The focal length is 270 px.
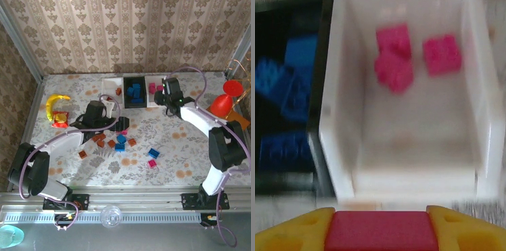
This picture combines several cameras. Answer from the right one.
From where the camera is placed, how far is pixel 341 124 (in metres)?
0.20

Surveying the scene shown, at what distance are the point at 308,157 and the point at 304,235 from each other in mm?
170

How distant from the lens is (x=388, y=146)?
0.25m

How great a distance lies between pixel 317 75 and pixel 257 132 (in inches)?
4.94

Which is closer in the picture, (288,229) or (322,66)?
(288,229)

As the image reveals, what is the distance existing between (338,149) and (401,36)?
132mm

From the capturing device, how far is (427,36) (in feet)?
0.89

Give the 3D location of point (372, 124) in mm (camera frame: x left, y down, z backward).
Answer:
(8, -1, -260)

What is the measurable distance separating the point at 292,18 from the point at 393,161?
6.69 inches

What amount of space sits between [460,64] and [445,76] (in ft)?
0.06

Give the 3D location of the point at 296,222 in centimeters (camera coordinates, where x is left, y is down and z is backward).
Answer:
(2.5, 2.9, -7.9)

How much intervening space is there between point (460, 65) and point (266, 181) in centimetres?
20.3

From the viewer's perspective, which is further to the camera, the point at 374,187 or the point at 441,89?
the point at 441,89

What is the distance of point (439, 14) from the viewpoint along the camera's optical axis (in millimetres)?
246

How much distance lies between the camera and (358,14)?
24.7cm

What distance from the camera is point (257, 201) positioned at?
25.8 cm

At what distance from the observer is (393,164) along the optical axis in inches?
9.52

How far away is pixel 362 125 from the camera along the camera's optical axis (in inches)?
10.04

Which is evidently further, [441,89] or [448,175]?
[441,89]

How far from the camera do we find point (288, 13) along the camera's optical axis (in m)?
0.25

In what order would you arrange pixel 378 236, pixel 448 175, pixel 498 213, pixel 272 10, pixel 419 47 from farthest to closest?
pixel 419 47
pixel 272 10
pixel 498 213
pixel 448 175
pixel 378 236

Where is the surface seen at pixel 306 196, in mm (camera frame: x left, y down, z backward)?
(70, 67, -250)

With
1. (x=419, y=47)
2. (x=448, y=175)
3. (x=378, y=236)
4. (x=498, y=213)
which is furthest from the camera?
(x=419, y=47)
